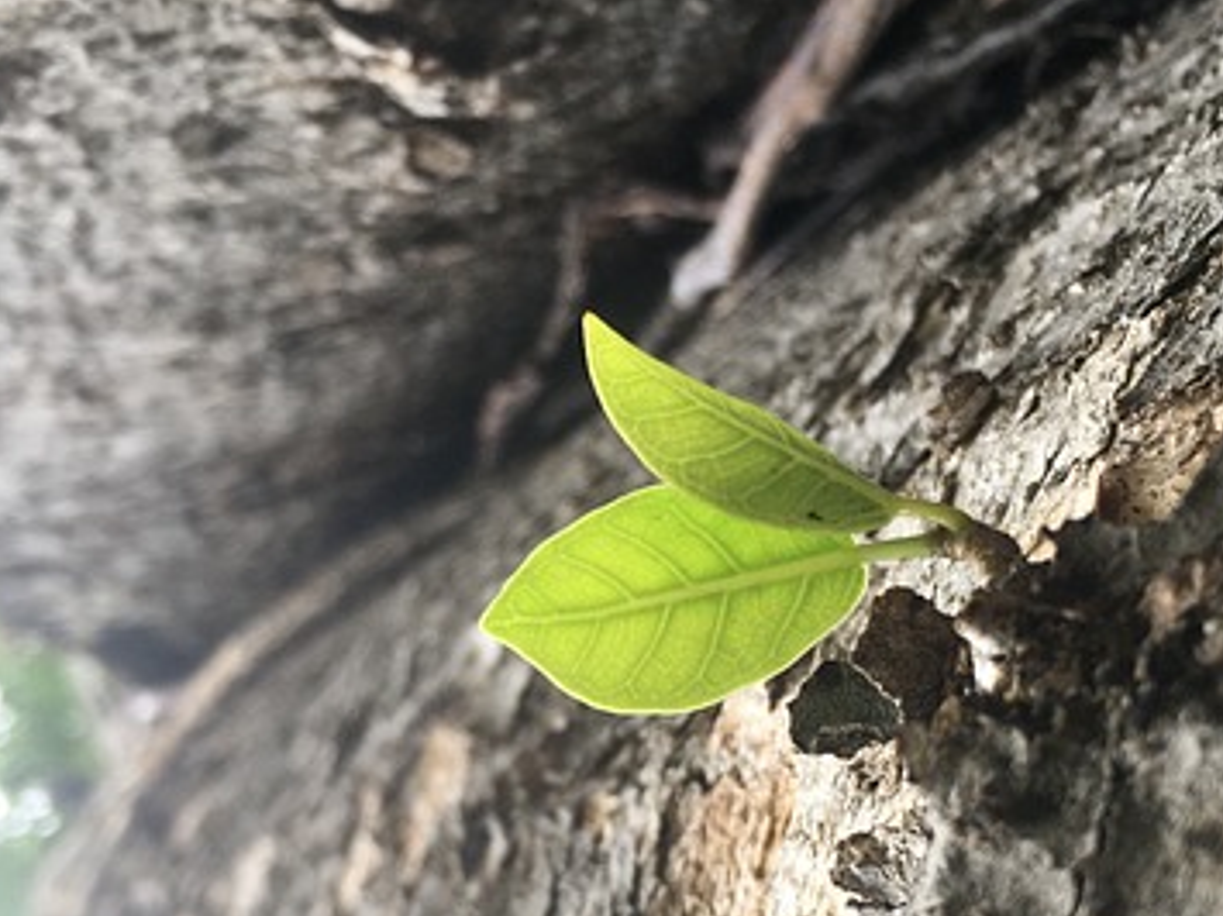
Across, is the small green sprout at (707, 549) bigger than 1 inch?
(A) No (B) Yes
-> B
